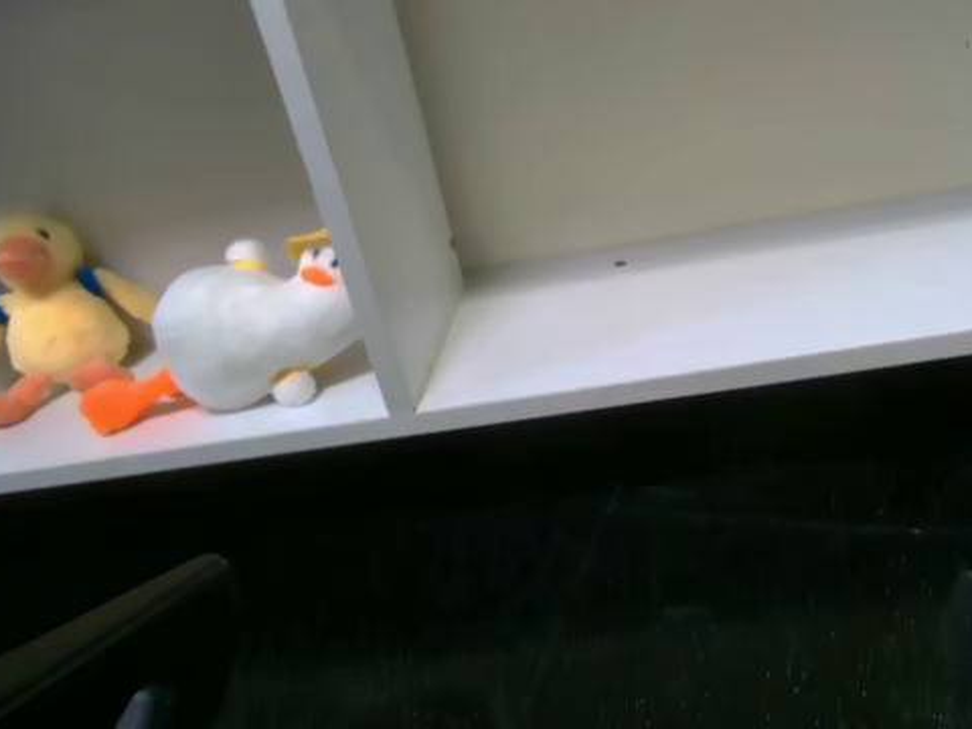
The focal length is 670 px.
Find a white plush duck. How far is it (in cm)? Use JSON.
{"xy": [244, 333], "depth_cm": 32.9}
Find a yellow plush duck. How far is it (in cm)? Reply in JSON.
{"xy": [35, 304], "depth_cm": 41.2}
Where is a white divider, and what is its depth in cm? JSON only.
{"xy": [367, 203], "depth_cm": 29.7}
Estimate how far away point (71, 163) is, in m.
0.43
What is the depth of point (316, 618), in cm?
34.1
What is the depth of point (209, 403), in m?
0.35
